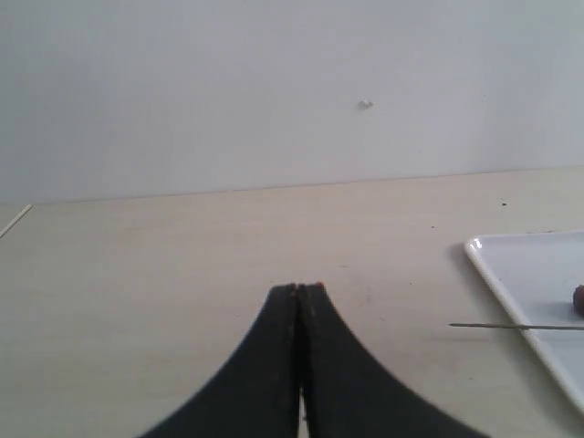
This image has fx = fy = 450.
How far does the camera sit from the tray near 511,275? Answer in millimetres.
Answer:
Around 475 mm
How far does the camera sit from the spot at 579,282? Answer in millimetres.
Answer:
Around 461 mm
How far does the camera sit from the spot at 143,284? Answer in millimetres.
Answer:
Around 495 mm
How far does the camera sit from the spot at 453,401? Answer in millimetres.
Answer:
Around 341 mm
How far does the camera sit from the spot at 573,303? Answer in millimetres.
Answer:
Around 429 mm
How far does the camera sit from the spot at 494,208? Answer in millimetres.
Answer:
Around 612 mm
